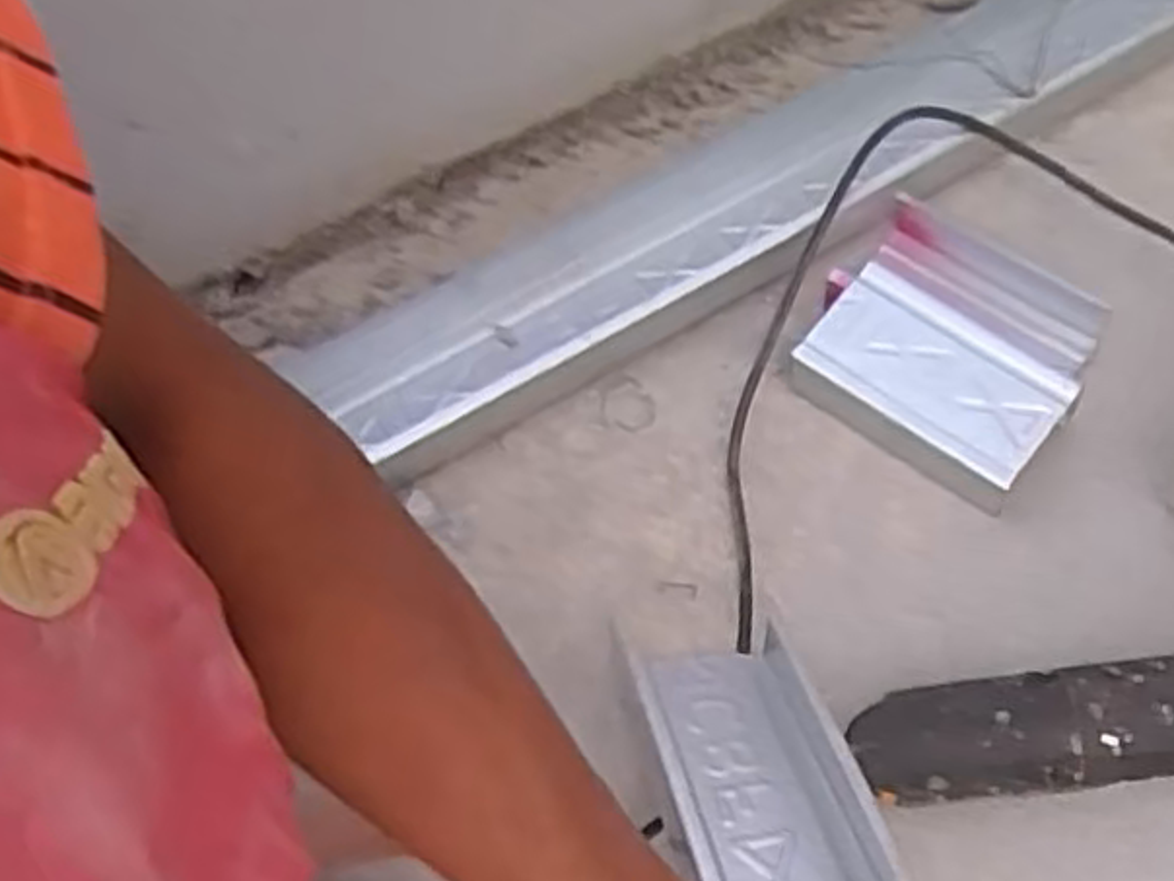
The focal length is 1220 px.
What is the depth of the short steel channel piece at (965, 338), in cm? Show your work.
Opposite edges: (828, 283), (1061, 425)
Actual size: about 14.7 cm
Apparent size = sqrt((1061 - 828)^2 + (425 - 283)^2) = 273 px
Distance = focal length * actual size / apparent size = 1220 * 14.7 / 273 = 65.7 cm
